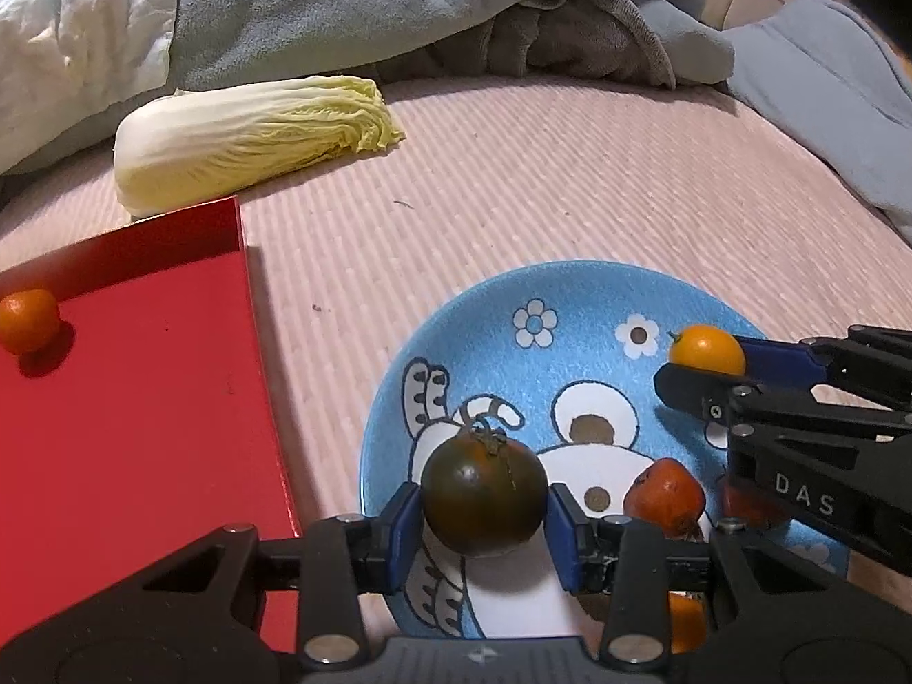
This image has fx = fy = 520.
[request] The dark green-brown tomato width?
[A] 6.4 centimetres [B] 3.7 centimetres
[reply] [B]
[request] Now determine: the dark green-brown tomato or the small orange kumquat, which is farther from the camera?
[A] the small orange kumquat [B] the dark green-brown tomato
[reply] [A]
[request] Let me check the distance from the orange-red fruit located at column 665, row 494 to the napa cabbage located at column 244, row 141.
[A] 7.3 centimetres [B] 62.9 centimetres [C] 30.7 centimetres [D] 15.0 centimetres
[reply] [C]
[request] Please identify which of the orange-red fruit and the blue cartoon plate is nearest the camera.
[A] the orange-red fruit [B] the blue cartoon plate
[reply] [A]
